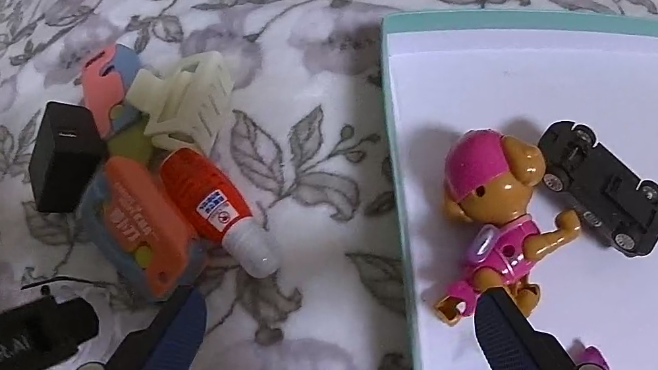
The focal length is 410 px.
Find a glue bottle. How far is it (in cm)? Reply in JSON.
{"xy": [203, 192], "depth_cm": 17.9}
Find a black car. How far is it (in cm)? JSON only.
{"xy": [624, 207], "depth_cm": 14.5}
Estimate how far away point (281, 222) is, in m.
0.189
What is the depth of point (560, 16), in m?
0.193
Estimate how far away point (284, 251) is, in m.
0.183
